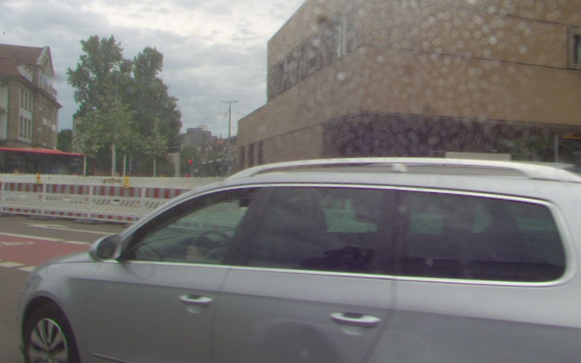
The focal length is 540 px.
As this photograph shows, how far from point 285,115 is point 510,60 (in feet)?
34.0

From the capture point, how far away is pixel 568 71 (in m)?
16.4

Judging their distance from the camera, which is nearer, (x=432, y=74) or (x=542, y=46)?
(x=432, y=74)

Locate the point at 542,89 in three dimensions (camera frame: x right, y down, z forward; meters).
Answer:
(8.01, -2.81, 16.13)

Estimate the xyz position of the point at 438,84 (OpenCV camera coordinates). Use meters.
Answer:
(4.31, -2.73, 15.24)

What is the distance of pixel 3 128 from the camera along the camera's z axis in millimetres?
88344

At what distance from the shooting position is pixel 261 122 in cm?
2850

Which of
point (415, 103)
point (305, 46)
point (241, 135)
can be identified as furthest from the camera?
point (241, 135)

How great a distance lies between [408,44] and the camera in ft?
49.2

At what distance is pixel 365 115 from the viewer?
48.3 feet

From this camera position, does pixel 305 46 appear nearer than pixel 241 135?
Yes

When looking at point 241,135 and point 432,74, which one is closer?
point 432,74

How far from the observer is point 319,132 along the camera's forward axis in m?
18.5

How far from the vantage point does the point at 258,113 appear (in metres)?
29.4

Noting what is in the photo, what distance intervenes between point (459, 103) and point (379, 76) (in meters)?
2.66

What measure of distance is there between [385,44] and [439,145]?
5.70 metres

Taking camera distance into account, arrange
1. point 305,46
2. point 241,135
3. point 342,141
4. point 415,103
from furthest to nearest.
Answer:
point 241,135
point 305,46
point 342,141
point 415,103

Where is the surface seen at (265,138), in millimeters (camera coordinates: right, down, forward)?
(-1199, -2088, 27633)

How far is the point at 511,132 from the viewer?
18.5 meters

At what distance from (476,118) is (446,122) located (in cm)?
92

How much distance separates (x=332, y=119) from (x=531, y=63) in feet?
21.7

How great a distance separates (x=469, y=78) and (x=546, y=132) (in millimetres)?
4662

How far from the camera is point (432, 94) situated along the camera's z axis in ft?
49.8
